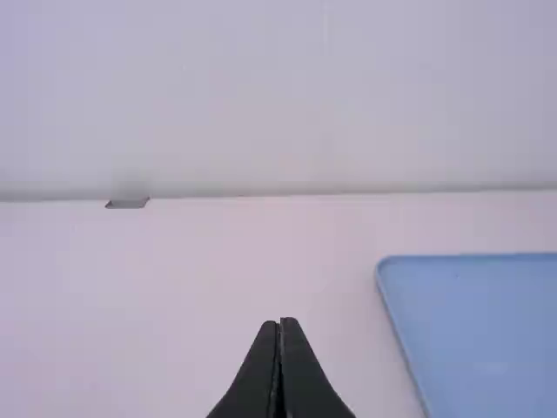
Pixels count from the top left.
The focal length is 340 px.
Question: Roughly how much farther back than the spot at (342, 313) is the spot at (173, 200) (centimeters)? Number only.
Answer: 21.8

Question: Is the spot at (277, 267) nearer the camera than the spot at (346, 54), or is it the reverse?
Answer: spot at (277, 267)

Question: Is the spot at (311, 384) set back farther from the camera than the spot at (164, 13)?
Answer: no

Question: Give me the range from the camera to the spot at (293, 229). Use centimeters. Number only.
Answer: 49.3

Question: distance from the spot at (293, 229) to the spot at (164, 13) (centimeters)? Number only.
Answer: 35.0

Question: Not the pixel distance, the real one: how far is the spot at (277, 267) from the spot at (311, 384) (centimeters)? Number only.
Answer: 36.3

